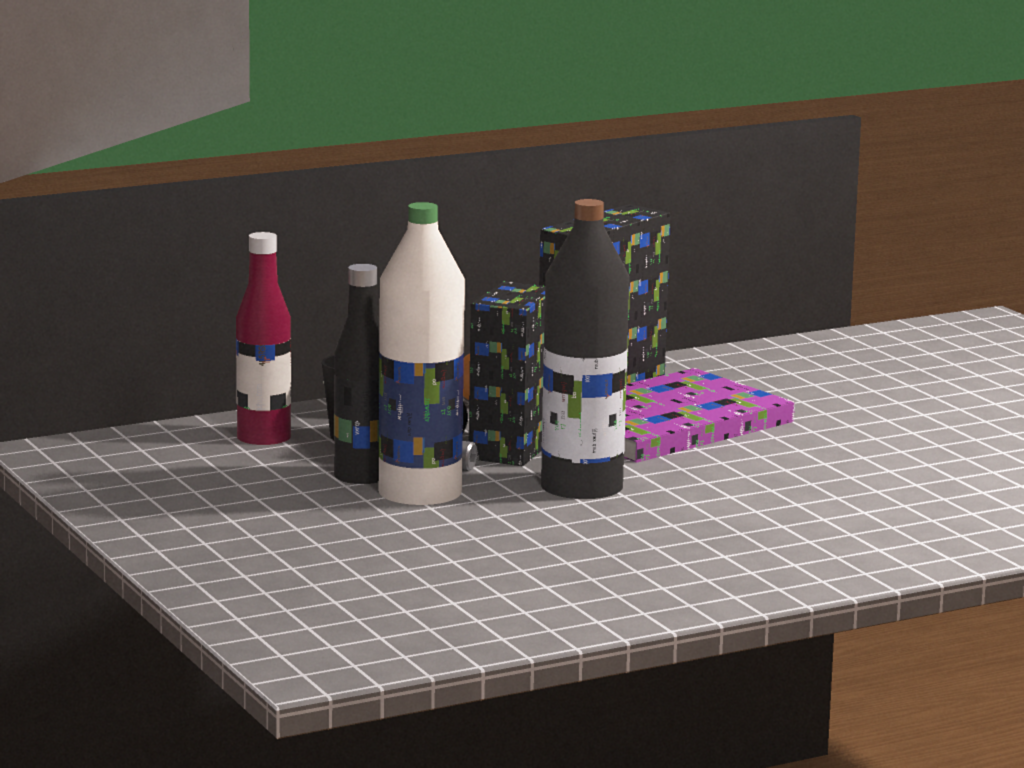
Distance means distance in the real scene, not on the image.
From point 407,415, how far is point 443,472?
0.075 meters

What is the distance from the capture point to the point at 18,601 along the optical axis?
3855 mm

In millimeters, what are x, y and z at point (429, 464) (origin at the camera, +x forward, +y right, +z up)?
(3207, -86, -84)

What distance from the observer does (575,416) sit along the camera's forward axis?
3.220 m

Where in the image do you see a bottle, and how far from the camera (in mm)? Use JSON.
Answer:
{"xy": [585, 362], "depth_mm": 3201}

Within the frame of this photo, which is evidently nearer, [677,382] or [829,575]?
[829,575]

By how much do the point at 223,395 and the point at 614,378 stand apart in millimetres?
840

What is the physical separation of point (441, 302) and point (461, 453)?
17.7 centimetres

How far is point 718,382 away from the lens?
11.725ft

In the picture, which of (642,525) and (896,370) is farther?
(896,370)

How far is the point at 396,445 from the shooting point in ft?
10.523

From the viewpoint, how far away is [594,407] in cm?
321.7

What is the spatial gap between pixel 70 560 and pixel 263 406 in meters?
0.597

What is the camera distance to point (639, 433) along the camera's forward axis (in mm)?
3385

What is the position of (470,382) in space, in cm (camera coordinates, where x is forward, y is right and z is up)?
(333.9, -4.5, 0.2)

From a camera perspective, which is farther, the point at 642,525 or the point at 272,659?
the point at 642,525

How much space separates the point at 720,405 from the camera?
3.489 m

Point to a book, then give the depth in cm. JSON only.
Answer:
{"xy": [695, 413], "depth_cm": 345.8}

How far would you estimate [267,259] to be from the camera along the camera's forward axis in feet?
11.006
